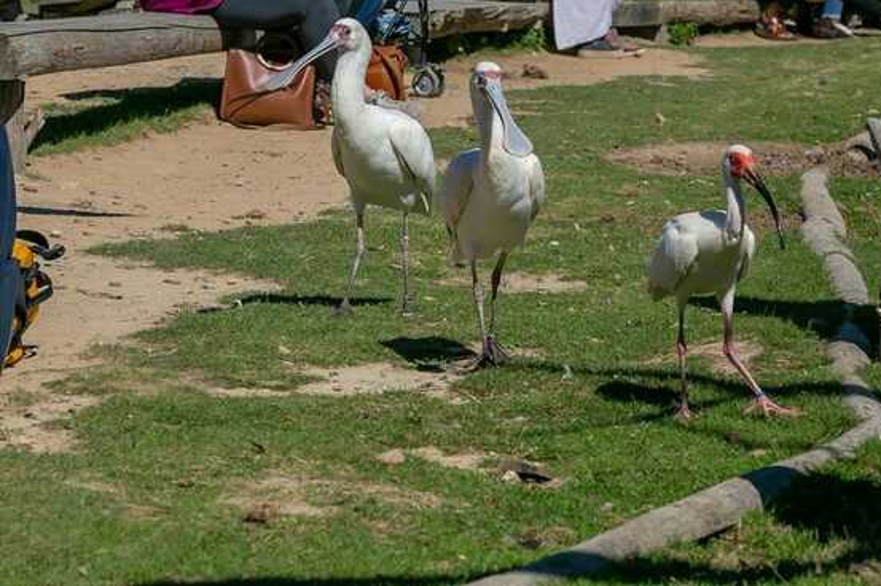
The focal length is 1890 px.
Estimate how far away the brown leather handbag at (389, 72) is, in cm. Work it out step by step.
Endpoints: (389, 44), (390, 98)
True size: about 37.2 cm
Size in the image = sqrt((390 - 389)^2 + (98 - 44)^2) = 54 px
Depth = focal length * true size / size in the image = 1890 * 37.2 / 54 = 1302.0 cm
